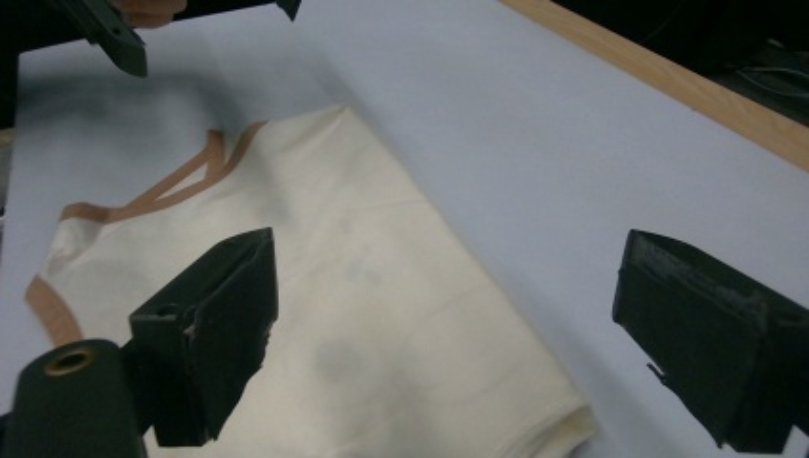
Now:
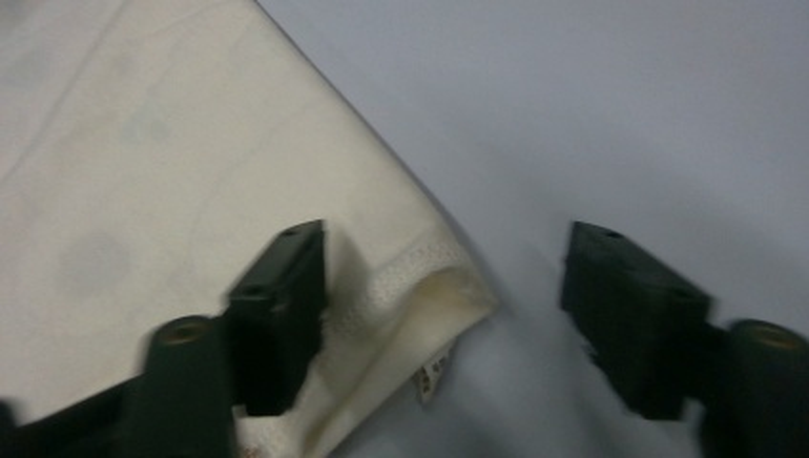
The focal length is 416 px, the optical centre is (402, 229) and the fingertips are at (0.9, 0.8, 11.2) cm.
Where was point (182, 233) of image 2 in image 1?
[396, 351]
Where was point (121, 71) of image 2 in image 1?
[343, 230]
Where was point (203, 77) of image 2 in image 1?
[402, 247]
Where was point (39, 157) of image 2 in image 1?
[293, 280]
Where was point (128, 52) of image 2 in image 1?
[347, 217]
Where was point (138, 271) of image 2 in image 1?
[369, 371]
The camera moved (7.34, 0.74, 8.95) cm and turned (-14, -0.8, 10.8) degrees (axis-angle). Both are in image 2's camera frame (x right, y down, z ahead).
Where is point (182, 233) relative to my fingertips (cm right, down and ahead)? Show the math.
Match in image 1: (396, 351)
Lens distortion: small
Without the rotation = (396, 351) rotated by (14, 0.8, -10.8) degrees = (415, 245)
Shift in x = 415 - 182 = 233 px
Pixels from centre = 415 - 402 = 13 px
Depth = (focal length * move right - pixels from centre * move ahead) / shift = (416 * 7.34 - 13 * 8.95) / 233 = (3053.44 - 116.35) / 233 = 2937.09 / 233 = 12.6 cm
Right of the camera = (x - centre x) * depth / focal length = (182 - 402) * 12.6 / 416 = -6.7 cm
Down from the camera = (y - centre y) * depth / focal length = (233 - 229) * 12.6 / 416 = 0.1 cm
Offset = (right, down, depth) - fingertips = (-6.7, 0.1, 12.6) - (0.9, 0.8, 11.2) = (-7.6, -0.7, 1.4) cm
If I closed now, would that point be between the fingertips? no
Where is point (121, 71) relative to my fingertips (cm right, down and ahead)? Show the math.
Match in image 1: (343, 230)
Lens distortion: small
Without the rotation = (343, 230) rotated by (14, 0.8, -10.8) degrees = (339, 138)
Shift in x = 339 - 121 = 218 px
Pixels from centre = 339 - 402 = -63 px
Depth = (focal length * move right - pixels from centre * move ahead) / shift = (416 * 7.34 - (-63) * 8.95) / 218 = (3053.44 - (-563.85)) / 218 = 3617.29 / 218 = 16.6 cm
Right of the camera ≈ -11.4 cm
Down from the camera ≈ -6.4 cm
Offset = (right, down, depth) - fingertips = (-11.4, -6.4, 16.6) - (0.9, 0.8, 11.2) = (-12.3, -7.2, 5.4) cm
If I closed now, would that point be between the fingertips? no
